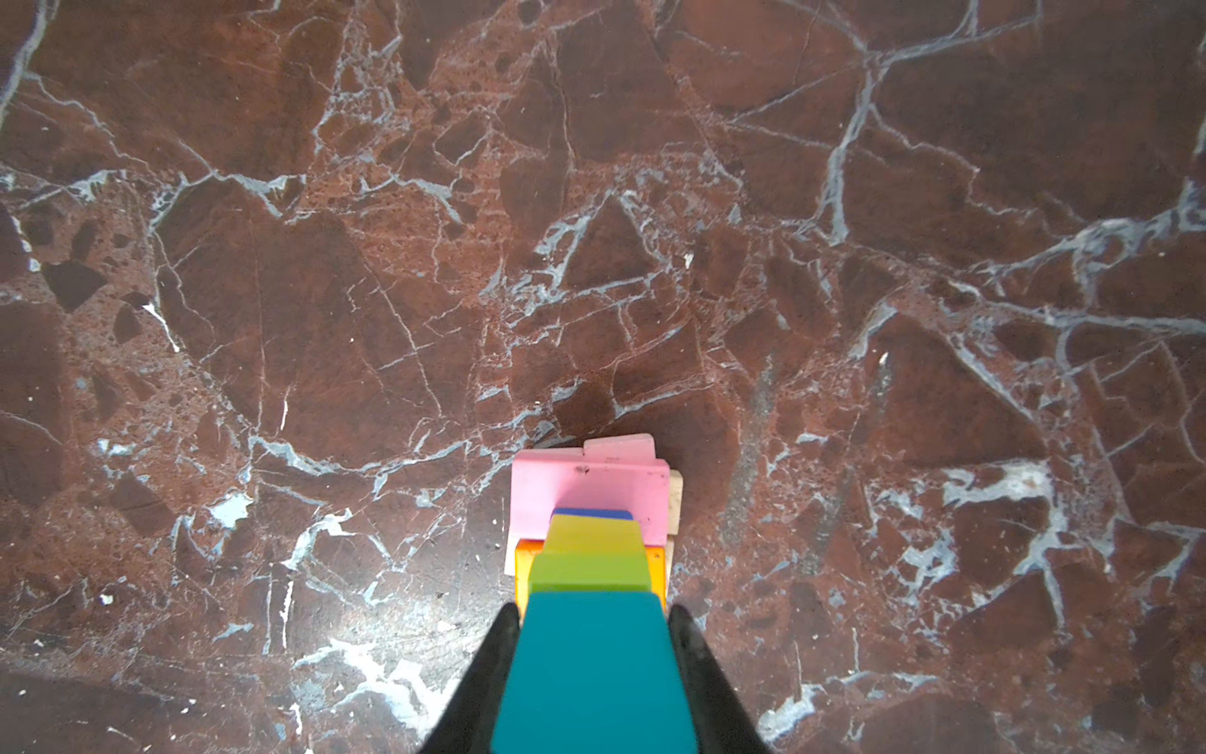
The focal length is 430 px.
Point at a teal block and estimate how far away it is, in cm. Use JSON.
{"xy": [563, 713], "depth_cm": 6.6}
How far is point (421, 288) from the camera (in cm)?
20.7
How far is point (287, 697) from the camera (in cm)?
21.4
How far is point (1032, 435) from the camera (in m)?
0.202
